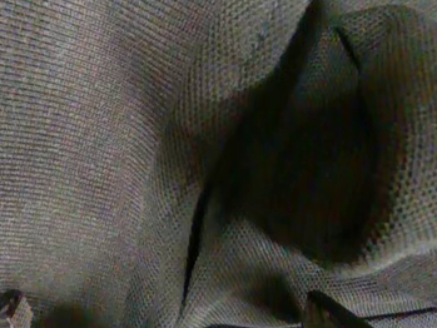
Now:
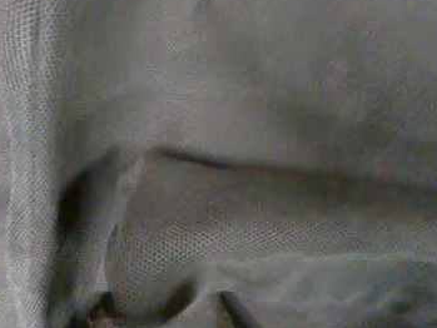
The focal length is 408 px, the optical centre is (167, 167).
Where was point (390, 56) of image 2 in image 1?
out of view
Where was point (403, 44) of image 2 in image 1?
out of view
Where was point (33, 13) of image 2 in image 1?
out of view
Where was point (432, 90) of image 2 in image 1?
out of view
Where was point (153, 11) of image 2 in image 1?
out of view
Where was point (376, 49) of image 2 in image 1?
out of view
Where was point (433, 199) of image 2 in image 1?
out of view
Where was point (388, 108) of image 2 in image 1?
out of view
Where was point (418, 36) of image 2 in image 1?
out of view
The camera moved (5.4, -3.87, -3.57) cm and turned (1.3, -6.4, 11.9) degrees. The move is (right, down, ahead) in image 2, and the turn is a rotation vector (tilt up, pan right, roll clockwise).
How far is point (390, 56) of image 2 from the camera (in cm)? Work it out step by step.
Match in image 1: out of view, so can't triangulate
Depth by eye ~ 12.2 cm
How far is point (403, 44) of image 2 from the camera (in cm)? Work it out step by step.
Match in image 1: out of view, so can't triangulate
Depth by eye ~ 12.2 cm
